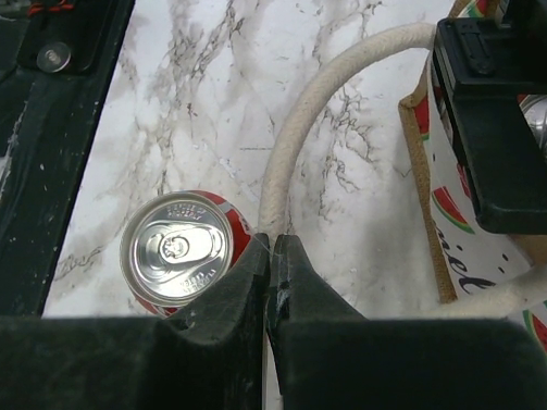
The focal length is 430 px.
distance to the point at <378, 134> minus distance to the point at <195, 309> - 24.1 cm
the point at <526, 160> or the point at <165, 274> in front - the point at <526, 160>
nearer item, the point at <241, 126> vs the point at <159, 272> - the point at <159, 272>
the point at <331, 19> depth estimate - 35.8 cm
